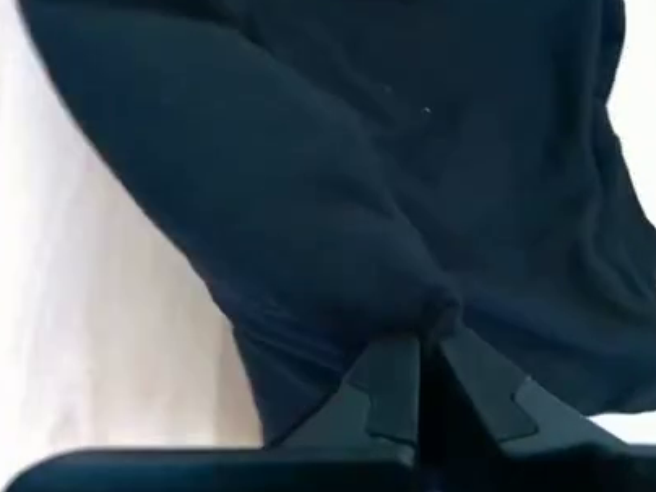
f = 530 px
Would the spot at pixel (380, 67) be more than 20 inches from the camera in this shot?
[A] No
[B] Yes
[A] No
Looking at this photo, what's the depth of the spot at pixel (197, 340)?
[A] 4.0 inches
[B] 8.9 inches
[B] 8.9 inches
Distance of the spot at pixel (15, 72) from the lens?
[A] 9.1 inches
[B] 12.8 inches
[A] 9.1 inches
